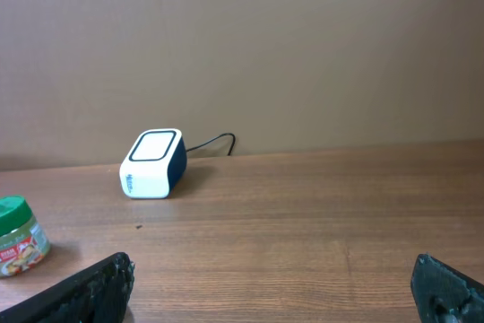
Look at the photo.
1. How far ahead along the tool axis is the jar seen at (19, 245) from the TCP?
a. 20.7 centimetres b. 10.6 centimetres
a
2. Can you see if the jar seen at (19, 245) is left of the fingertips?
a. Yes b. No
a
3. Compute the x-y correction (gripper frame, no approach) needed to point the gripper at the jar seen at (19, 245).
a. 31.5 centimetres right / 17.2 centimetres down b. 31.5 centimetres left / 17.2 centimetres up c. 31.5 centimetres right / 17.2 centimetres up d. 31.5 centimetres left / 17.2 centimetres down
d
